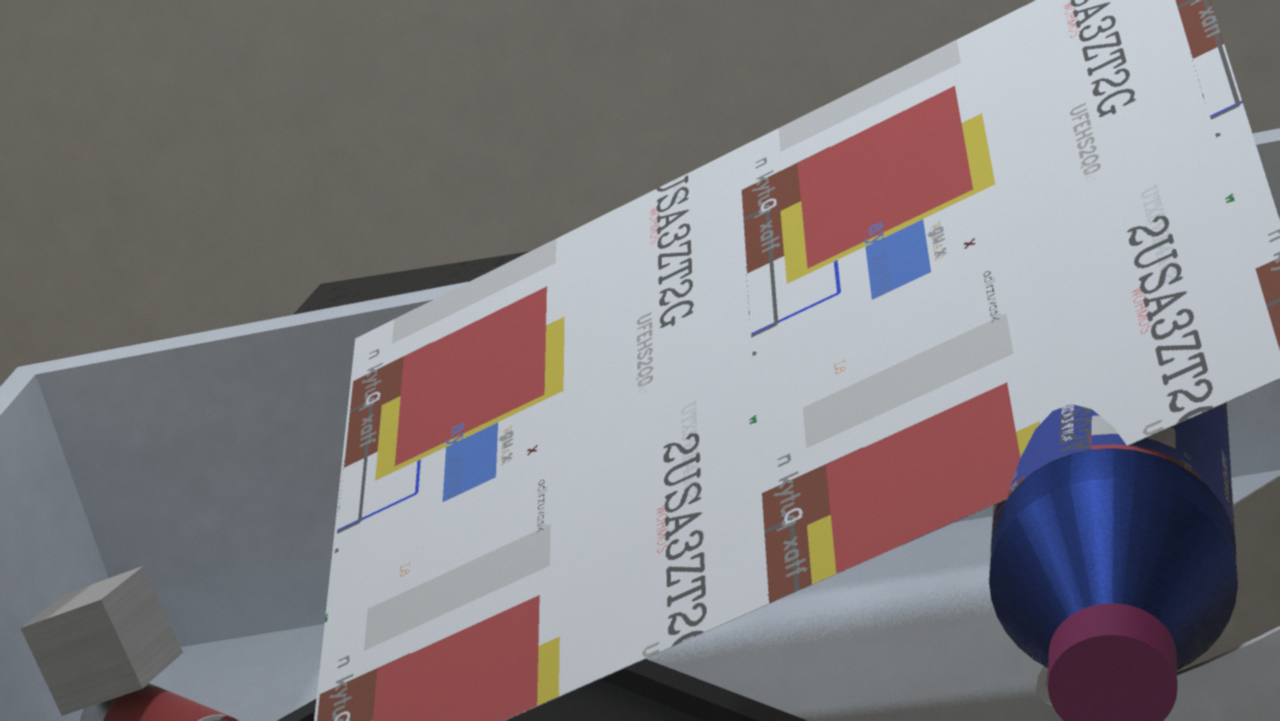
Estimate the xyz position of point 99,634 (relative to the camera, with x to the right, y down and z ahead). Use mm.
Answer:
(-178, 90, 973)

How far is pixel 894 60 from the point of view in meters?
3.359

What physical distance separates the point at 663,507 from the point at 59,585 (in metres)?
0.333

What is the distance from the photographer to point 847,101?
91.1 centimetres

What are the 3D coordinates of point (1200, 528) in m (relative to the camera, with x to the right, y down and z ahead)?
(0.135, 0.040, 0.714)

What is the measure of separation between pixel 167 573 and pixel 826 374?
37.0cm

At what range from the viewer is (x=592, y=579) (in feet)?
2.646

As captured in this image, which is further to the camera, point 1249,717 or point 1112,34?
point 1112,34

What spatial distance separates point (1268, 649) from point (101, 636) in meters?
0.419

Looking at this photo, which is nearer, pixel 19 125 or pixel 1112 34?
pixel 1112 34

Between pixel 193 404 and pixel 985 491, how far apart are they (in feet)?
1.340

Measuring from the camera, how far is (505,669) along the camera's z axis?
2.622ft

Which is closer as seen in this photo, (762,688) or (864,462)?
(864,462)

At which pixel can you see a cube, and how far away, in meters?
[101,640], 0.973 meters

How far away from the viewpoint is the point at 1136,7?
2.827ft

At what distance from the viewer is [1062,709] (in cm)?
69.7

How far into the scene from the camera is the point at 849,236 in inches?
33.76

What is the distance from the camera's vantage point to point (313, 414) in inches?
41.82
